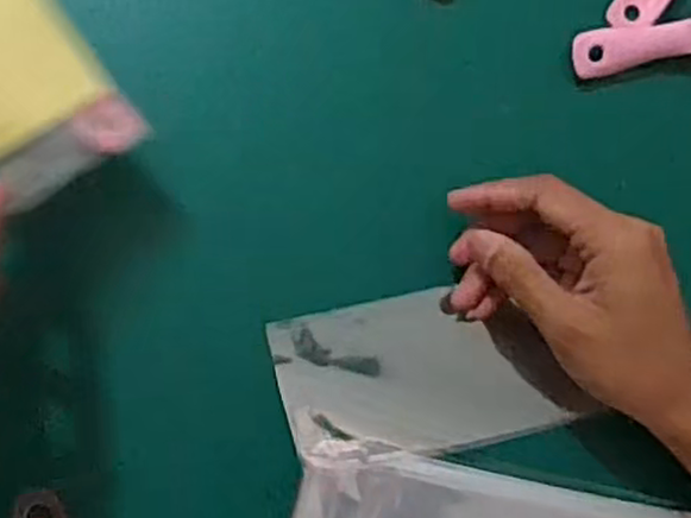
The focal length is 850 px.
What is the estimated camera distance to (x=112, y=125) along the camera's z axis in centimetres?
34.5

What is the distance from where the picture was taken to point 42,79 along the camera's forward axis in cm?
34.0

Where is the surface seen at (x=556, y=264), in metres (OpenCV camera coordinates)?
(0.092, 0.003, 0.374)

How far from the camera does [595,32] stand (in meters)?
0.398

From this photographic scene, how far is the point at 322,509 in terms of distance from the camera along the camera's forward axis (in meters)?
0.358

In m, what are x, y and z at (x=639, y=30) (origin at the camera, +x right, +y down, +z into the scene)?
(0.134, -0.103, 0.403)

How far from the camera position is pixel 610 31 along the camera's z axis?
399 millimetres

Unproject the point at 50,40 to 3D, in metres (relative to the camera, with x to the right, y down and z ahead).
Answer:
(-0.115, -0.083, 0.340)

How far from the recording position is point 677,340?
1.100 feet

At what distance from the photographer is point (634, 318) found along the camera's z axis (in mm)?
330

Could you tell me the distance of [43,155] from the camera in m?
0.328

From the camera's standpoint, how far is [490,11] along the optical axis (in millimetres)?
406
